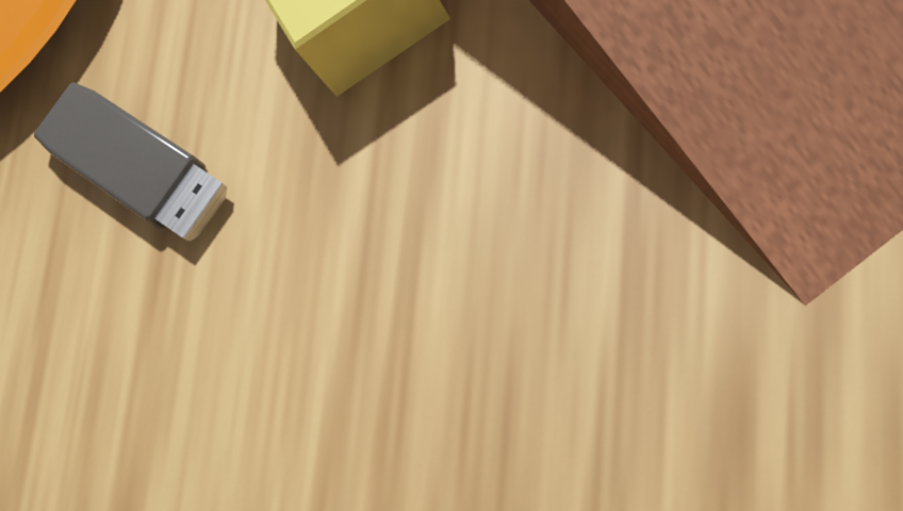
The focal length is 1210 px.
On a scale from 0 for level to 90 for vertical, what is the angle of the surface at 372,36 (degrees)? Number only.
90
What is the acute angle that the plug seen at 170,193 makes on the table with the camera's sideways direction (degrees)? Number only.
36
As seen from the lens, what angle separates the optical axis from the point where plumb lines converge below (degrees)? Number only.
23
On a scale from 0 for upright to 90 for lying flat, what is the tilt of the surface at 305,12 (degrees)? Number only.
90
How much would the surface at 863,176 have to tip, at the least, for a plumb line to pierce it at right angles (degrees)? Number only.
25
